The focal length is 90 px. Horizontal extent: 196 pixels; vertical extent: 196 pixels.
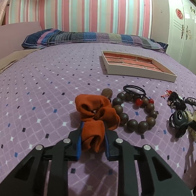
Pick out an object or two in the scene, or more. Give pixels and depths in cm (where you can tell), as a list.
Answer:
- wooden bead bracelet (136, 111)
- orange scrunchie (95, 114): 11.9 cm

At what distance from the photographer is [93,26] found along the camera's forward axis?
134.3 cm

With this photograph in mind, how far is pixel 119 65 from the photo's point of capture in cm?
27.6

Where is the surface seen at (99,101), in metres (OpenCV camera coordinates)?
(0.003, 0.005, 0.124)

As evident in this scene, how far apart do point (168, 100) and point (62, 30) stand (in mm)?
1945

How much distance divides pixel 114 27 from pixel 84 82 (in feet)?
5.689

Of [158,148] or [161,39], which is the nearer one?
[158,148]

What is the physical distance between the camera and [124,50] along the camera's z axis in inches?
27.10

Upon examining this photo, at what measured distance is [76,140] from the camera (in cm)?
7.3

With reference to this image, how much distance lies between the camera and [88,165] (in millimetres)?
102

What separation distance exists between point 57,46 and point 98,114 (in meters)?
1.050

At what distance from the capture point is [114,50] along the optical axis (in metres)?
0.634

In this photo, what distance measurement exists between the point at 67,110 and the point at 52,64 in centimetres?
30.1

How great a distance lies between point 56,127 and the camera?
0.455 ft

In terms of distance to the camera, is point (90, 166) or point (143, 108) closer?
point (90, 166)

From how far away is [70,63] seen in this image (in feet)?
1.228

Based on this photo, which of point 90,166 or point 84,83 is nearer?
point 90,166

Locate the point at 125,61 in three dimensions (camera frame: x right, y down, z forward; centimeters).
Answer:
(13.5, -17.7, 42.0)
